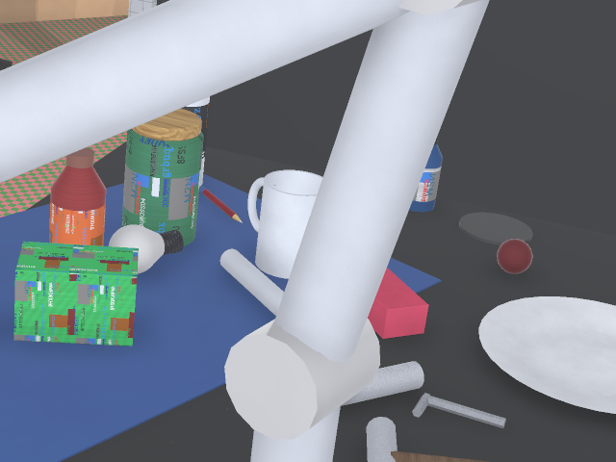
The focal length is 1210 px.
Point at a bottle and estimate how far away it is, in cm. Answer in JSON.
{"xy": [78, 202], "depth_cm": 128.6}
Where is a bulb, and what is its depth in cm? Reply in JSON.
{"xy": [147, 243], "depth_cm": 132.7}
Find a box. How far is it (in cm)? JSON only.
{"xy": [75, 294], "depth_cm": 117.6}
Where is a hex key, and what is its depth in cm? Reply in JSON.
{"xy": [456, 410], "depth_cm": 116.0}
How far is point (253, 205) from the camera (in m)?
1.44
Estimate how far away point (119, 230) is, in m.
1.33
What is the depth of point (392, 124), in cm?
76.4
